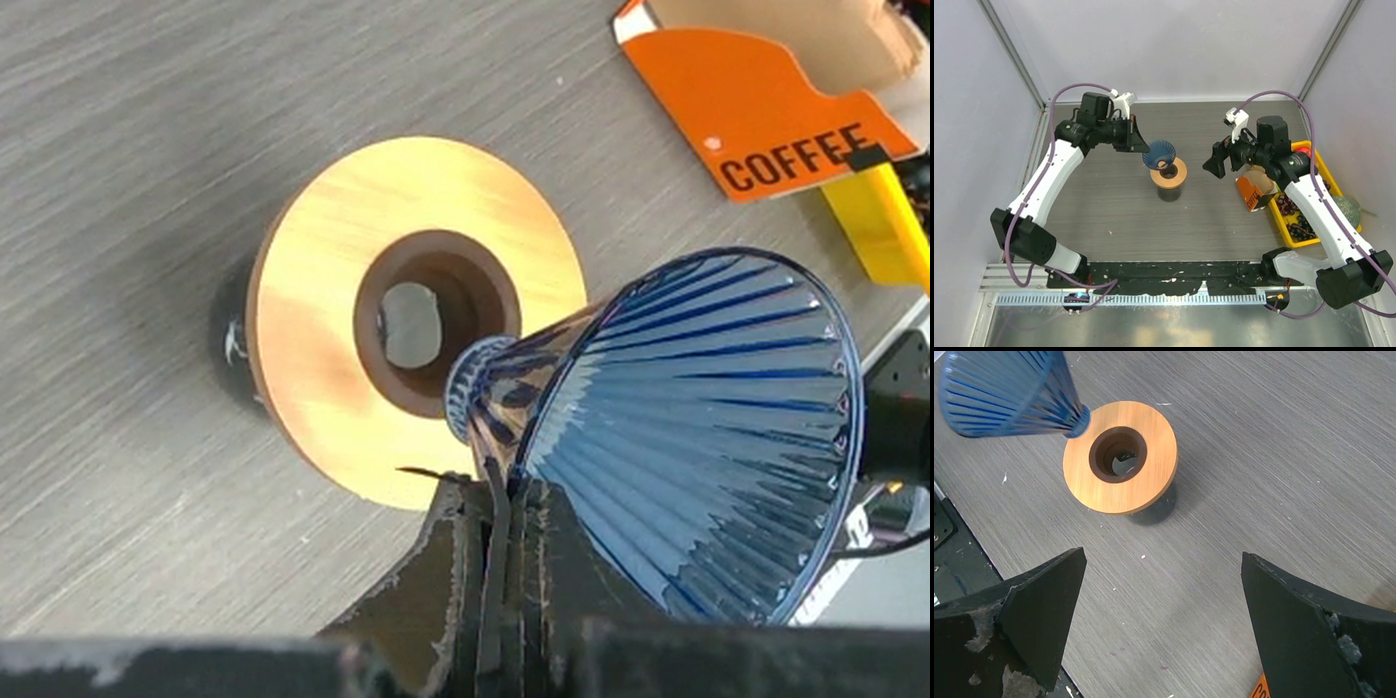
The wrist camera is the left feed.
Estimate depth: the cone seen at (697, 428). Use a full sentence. The scene depth at the cone seen at (697, 428) is 18.2 centimetres.
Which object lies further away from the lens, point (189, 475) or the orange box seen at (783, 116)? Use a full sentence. In this photo, of point (189, 475) and the orange box seen at (783, 116), the more distant one is the orange box seen at (783, 116).
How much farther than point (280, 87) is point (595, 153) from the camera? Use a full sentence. Behind point (280, 87), at a greater camera distance, sits point (595, 153), by 9.2 centimetres.
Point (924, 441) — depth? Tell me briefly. The picture puts point (924, 441) at a depth of 54.0 centimetres.
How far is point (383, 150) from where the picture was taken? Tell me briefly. The scene depth at point (383, 150) is 26.4 centimetres.
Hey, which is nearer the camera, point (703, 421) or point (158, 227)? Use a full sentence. Of point (703, 421) and point (158, 227), the lower depth value goes to point (703, 421).
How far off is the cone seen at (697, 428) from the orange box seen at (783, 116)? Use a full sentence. The orange box seen at (783, 116) and the cone seen at (697, 428) are 33.5 centimetres apart.
